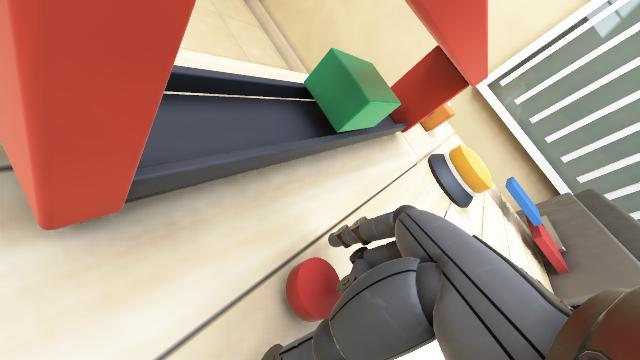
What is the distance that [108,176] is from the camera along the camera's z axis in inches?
2.99

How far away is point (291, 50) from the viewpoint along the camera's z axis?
6.595 ft

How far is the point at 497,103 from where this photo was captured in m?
1.32

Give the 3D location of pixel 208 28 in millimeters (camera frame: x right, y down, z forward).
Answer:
(-721, -980, 1557)

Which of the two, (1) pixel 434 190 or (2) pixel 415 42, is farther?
(2) pixel 415 42

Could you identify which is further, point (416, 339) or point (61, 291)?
point (61, 291)

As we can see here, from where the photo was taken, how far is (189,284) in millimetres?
121

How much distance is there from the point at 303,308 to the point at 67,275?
0.11 metres

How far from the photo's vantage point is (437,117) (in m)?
0.63

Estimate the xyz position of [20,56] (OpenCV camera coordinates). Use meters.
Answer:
(-0.049, -0.020, 0.039)

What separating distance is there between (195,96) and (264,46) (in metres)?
2.07

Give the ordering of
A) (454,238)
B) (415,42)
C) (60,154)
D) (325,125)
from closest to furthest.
(60,154) → (454,238) → (325,125) → (415,42)

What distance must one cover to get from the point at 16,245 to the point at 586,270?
1063 mm

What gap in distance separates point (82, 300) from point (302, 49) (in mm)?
2208

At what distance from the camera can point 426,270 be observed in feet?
0.24

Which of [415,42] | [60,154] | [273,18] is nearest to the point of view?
[60,154]

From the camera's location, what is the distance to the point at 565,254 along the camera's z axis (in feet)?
2.54

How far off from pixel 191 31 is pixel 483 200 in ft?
5.63

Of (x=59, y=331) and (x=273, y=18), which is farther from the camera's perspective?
(x=273, y=18)

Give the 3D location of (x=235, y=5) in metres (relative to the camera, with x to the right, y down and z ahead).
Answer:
(-0.690, -1.426, 1.966)

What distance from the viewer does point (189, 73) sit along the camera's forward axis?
146mm

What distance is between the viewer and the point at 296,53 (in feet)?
6.67

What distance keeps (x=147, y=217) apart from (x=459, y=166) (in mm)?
501
